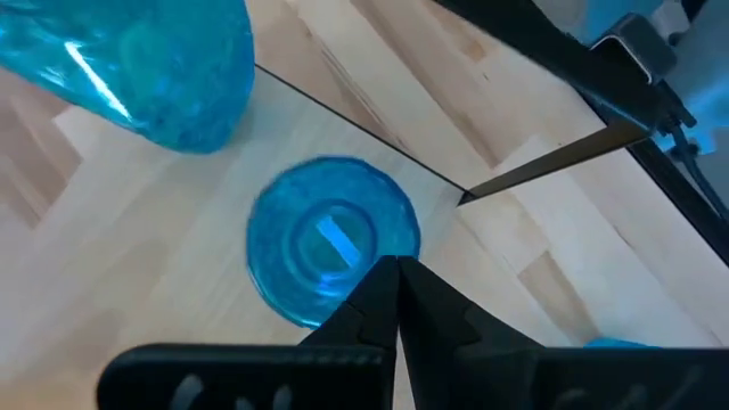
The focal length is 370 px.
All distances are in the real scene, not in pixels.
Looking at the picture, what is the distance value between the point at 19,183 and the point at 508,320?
1.145 ft

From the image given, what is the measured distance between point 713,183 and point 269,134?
324mm

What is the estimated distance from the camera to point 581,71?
0.292 feet

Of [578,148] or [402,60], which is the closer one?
[578,148]

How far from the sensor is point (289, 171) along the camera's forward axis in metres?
0.22

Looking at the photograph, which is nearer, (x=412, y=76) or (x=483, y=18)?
(x=483, y=18)

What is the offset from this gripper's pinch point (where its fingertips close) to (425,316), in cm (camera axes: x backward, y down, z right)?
(3.7, 0.2, 0.1)

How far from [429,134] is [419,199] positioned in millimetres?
72

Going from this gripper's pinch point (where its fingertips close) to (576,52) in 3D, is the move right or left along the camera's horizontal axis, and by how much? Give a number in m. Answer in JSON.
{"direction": "right", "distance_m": 0.041}

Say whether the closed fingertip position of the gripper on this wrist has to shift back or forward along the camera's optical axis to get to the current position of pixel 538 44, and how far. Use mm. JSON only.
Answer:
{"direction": "back", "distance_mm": 21}

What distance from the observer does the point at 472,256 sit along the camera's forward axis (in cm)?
26.5

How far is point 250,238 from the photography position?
210mm

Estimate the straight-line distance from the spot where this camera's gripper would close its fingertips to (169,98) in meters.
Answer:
0.10

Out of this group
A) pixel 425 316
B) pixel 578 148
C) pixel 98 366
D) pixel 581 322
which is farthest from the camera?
pixel 581 322

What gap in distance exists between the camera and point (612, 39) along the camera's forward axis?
0.778ft

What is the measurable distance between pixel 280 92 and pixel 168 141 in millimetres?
96

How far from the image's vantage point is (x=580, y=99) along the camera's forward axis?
28.5 cm

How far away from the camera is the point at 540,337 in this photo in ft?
0.86

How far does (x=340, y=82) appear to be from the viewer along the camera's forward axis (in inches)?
10.65

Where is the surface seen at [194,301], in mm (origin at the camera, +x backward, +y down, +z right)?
(-205, 52, -96)

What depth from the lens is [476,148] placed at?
274 millimetres

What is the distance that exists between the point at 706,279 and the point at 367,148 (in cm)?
28.1

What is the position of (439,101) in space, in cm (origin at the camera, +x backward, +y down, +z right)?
(-27.5, -7.9, 5.4)

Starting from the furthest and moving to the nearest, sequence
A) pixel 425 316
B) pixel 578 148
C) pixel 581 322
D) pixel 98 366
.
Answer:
pixel 581 322 > pixel 98 366 > pixel 578 148 > pixel 425 316

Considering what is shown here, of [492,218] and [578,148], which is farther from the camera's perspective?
[492,218]

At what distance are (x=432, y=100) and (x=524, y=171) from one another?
0.454 feet

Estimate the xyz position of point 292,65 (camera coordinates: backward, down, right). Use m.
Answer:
(-0.269, -0.104, -0.055)
